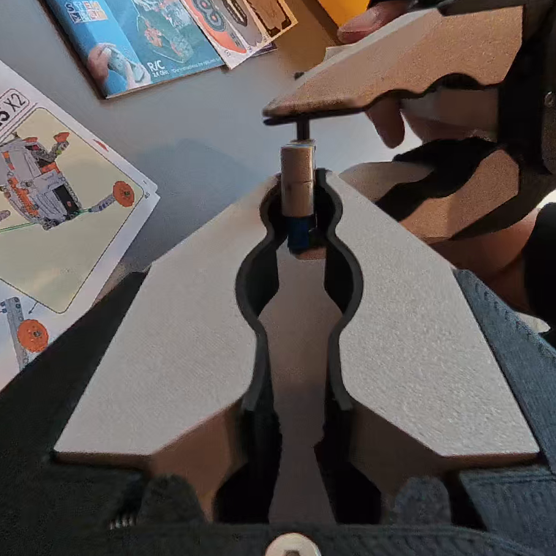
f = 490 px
[request] Now determine: the spot at 545,511 or the spot at 206,27, which is farther from the camera?
1) the spot at 545,511 2) the spot at 206,27
[reply] 2
[request] Give me the range from the camera to the spot at 155,275.
1) 2.6 in 2) 3.8 in 3) 1.8 in 4) 1.2 in
[reply] 2
[request] The spot at 279,457 to the spot at 206,27, how far?
1) 12.1 in 2) 24.0 in 3) 17.0 in
[reply] 1
[request] Given the spot at 126,150 and the spot at 218,129, return the one closer to the camera.
1) the spot at 218,129 2) the spot at 126,150
[reply] 2
[request] What's the depth to the spot at 232,378?
1) 1.6 in 2) 3.0 in
[reply] 2
[request] is the camera less than 5.2 in away from the spot at 279,457
1) Yes 2) No
[reply] 2
